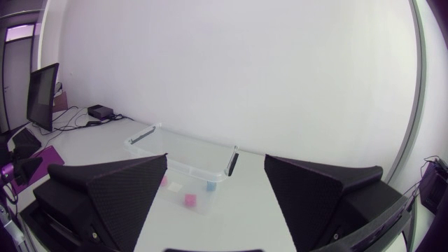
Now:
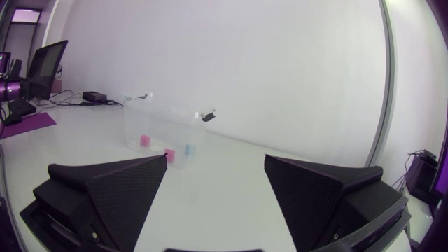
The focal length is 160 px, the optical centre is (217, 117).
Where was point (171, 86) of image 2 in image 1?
[181, 98]
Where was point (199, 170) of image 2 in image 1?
[223, 212]
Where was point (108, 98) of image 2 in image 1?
[114, 112]
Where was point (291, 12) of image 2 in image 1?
[314, 6]
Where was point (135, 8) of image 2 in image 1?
[129, 10]
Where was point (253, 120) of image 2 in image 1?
[275, 134]
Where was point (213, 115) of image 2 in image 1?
[235, 157]
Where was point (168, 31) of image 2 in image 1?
[169, 35]
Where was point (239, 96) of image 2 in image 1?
[260, 109]
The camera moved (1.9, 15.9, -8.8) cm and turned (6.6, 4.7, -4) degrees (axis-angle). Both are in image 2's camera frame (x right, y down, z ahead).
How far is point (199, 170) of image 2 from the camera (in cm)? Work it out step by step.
Same point in image 1: (223, 212)
Lens distortion: too large to triangulate
Depth ≈ 45.7 cm
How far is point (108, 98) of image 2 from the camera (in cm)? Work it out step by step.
Same point in image 1: (114, 112)
Lens distortion: too large to triangulate
Depth ≈ 104.2 cm
